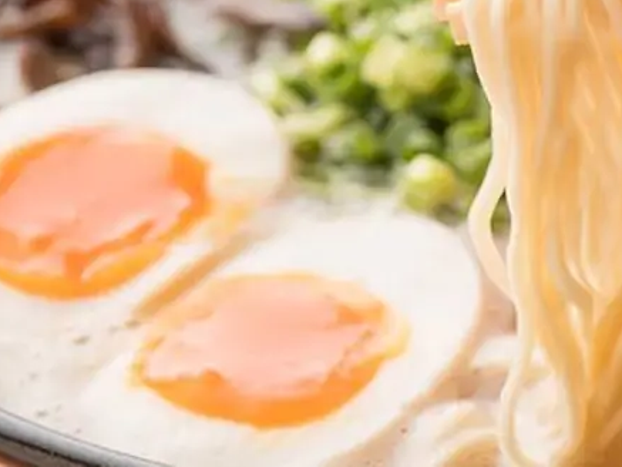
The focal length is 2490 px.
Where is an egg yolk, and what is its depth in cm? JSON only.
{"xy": [269, 349], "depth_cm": 31.0}
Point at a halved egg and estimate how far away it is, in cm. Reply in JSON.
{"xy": [80, 198], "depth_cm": 33.4}
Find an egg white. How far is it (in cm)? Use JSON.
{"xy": [44, 116], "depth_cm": 34.9}
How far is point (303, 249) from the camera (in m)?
0.33
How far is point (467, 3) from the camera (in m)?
0.28
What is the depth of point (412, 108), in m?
0.35
